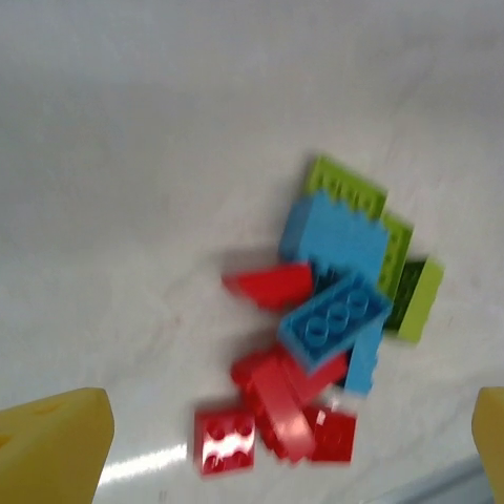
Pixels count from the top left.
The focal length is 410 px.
To shift the view from the light blue lego located at (350, 310) toward the red lego located at (224, 431), should the camera pan right or left? left
If this photo were flipped top-to-bottom, would the red lego located at (224, 431) appear to the left or right of the light blue lego located at (350, 310)? left
